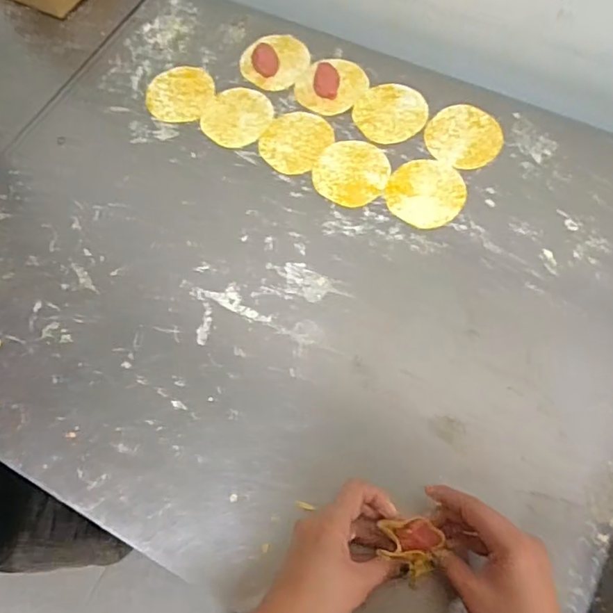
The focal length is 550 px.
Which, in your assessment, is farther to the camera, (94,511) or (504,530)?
(94,511)

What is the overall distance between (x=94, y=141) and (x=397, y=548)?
1.764 feet

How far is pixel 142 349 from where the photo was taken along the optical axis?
1.758 feet

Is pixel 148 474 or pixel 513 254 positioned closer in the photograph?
pixel 148 474

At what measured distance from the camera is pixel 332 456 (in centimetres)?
49.7

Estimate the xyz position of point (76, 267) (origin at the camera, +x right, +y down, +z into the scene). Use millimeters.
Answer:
(-239, -41, 576)

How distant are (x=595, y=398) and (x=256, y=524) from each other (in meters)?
0.321

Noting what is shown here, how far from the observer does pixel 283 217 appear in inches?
23.32

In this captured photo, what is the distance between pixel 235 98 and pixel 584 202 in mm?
409

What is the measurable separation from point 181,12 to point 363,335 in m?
0.502

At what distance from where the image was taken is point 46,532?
81.8 cm

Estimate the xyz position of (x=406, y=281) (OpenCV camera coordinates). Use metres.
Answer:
(0.101, -0.025, 0.554)

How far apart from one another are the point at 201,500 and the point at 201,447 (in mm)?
45

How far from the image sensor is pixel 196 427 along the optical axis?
50.4cm

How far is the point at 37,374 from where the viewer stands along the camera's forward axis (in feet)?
1.728

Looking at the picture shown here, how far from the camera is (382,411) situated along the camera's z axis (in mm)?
515

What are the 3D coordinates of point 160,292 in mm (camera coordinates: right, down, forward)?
(-148, -14, 561)

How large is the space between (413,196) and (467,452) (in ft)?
0.877

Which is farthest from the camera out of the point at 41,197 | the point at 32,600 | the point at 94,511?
the point at 32,600

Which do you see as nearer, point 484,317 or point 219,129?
point 484,317

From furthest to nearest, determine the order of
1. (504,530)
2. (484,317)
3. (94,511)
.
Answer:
(484,317), (94,511), (504,530)

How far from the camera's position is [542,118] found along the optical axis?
624 mm

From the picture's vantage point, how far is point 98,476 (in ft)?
1.605
